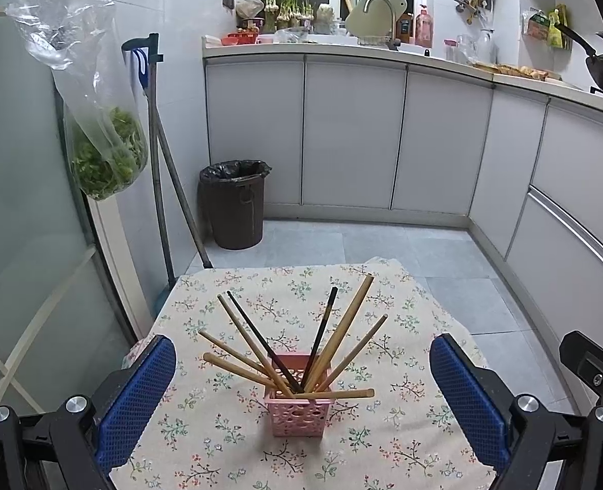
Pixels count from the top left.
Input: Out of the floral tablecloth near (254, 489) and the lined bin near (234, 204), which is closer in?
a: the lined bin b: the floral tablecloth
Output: b
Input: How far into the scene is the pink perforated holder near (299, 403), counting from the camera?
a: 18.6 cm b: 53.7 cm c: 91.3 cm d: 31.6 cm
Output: d
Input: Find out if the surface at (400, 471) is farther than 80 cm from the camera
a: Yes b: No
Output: b
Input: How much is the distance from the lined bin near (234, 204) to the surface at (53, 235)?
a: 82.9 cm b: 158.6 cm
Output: a
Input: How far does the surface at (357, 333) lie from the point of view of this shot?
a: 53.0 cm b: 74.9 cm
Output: a
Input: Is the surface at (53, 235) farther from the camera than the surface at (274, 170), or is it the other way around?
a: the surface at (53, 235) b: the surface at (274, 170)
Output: b
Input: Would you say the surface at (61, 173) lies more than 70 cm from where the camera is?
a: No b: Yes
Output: a
